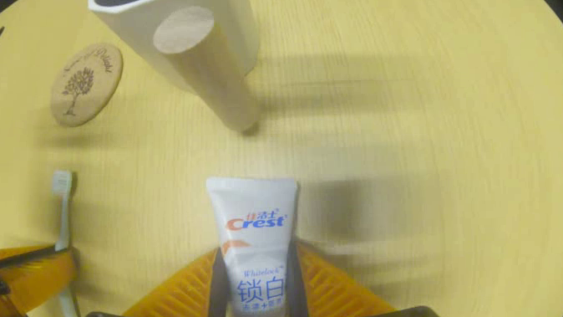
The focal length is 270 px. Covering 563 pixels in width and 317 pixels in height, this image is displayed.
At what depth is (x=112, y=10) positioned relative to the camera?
75 millimetres

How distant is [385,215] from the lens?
0.149m

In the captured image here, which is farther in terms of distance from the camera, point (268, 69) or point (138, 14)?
point (268, 69)

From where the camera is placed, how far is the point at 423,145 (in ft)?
0.514

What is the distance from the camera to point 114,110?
0.562ft

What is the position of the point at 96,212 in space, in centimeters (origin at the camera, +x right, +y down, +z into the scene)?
(-13.0, 4.5, 15.4)

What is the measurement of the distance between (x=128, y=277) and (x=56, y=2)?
1.494 ft

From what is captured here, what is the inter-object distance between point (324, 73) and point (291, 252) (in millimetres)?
129

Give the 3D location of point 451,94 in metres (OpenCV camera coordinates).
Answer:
(0.127, -0.051, 0.164)

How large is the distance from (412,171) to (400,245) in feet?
0.170

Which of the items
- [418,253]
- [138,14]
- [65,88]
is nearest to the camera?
[138,14]

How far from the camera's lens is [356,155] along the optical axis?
0.157 m

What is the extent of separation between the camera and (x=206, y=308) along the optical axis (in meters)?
0.083

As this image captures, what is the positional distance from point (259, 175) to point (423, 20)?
0.207 metres

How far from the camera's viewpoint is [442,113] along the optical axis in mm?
161

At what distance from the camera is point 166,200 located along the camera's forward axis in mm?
155

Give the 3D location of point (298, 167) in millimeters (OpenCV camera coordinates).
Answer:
(10, 6, 157)

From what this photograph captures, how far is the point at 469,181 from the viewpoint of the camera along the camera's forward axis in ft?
0.490

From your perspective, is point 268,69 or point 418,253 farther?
point 268,69

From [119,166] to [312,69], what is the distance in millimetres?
154

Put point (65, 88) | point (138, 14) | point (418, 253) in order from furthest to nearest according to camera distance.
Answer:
point (65, 88) → point (418, 253) → point (138, 14)

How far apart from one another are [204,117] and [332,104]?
0.084 metres

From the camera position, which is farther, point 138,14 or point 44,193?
point 44,193
